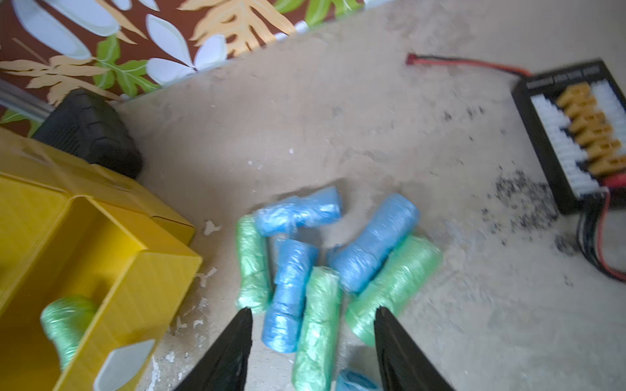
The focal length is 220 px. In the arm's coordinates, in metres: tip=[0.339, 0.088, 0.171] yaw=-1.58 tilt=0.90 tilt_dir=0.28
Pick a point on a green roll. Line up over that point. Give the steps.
Green roll: pixel (414, 259)
Going straight down, the gripper lands at: (359, 305)
Error right in the picture ≈ 0.054 m
Error up in the picture ≈ 0.036 m
Picture right, in the arm's axes = (cos(yaw), sin(yaw)) = (cos(-1.58), sin(-1.58)) = (-0.009, -1.000)
Picture up, in the arm's axes = (-sin(yaw), cos(yaw)) = (1.000, -0.009)
Move = error right × picture right + error up × picture up = 0.054 × (-0.009, -1.000) + 0.036 × (1.000, -0.009) = (0.036, -0.054) m
Goal = tip + move = (0.339, 0.088) + (0.036, -0.054) = (0.375, 0.034) m
Distance to move = √(0.036² + (-0.054)²) = 0.065 m
Lined up before the move (within 0.02 m)? 0.065 ≥ 0.02, so no
